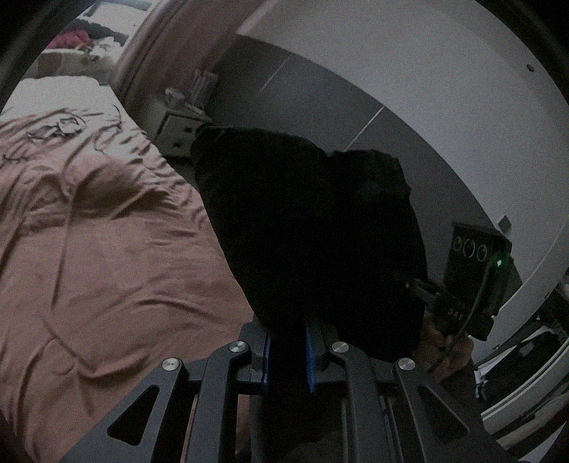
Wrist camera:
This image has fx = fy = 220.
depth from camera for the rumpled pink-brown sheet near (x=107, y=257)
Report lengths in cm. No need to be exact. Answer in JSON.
{"answer_cm": 28}
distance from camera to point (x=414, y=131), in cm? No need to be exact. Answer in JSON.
{"answer_cm": 91}
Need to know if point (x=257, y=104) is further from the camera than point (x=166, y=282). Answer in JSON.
{"answer": true}
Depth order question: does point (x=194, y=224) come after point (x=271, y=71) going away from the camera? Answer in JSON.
{"answer": false}
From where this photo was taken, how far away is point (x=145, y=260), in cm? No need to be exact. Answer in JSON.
{"answer_cm": 34}
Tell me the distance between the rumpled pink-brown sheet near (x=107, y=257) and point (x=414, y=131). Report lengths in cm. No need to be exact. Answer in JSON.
{"answer_cm": 134}
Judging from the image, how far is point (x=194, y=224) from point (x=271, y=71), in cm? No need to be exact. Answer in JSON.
{"answer_cm": 120}
